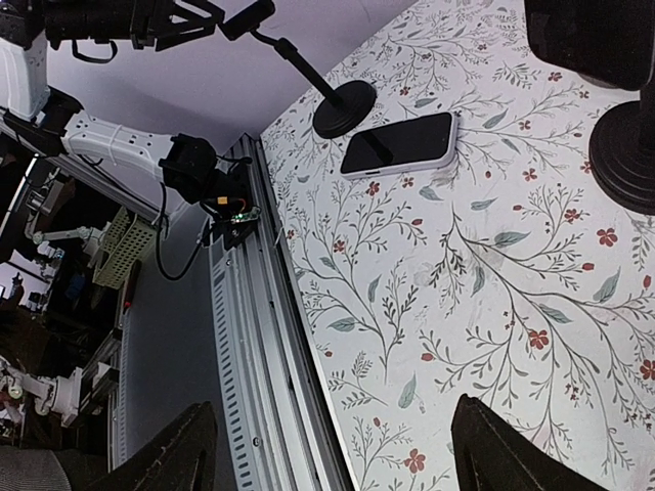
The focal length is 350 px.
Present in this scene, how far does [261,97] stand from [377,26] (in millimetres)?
293

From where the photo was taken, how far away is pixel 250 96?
0.680m

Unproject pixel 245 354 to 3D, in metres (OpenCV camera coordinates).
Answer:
(-0.103, 0.136, 0.406)

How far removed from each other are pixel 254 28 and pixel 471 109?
0.959 feet

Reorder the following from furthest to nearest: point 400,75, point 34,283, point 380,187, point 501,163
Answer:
point 34,283, point 400,75, point 380,187, point 501,163

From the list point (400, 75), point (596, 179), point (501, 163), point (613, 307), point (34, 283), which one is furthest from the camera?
point (34, 283)

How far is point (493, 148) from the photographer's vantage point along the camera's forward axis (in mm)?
312

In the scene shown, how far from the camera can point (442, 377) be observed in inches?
9.89

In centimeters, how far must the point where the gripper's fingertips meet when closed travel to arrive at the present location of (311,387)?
25.1

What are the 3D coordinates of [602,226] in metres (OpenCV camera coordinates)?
(0.212, -0.013, 0.214)

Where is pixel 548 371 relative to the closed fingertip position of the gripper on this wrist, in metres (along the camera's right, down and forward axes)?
(0.152, 0.038, 0.108)

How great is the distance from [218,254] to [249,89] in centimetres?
35.8

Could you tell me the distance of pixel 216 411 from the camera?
0.394 metres

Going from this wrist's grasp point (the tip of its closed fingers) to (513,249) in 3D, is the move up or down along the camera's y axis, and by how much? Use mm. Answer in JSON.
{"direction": "up", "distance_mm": 48}

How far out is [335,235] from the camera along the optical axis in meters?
0.402

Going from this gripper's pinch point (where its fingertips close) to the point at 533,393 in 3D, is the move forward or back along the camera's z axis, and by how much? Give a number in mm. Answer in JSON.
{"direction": "forward", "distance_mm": 108}

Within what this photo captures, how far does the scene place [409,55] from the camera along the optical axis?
1.568 feet

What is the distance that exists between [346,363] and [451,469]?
0.456ft

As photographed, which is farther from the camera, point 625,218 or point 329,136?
point 329,136

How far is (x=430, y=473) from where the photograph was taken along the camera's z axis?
21.8 cm

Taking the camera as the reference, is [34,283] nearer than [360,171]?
No

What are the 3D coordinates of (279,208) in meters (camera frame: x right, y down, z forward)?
(-0.072, -0.052, 0.505)

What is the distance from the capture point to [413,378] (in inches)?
10.47

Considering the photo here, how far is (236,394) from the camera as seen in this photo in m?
0.385

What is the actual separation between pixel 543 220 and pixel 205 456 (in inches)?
11.12

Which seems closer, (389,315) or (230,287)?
(389,315)

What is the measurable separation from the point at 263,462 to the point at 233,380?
11.7 cm
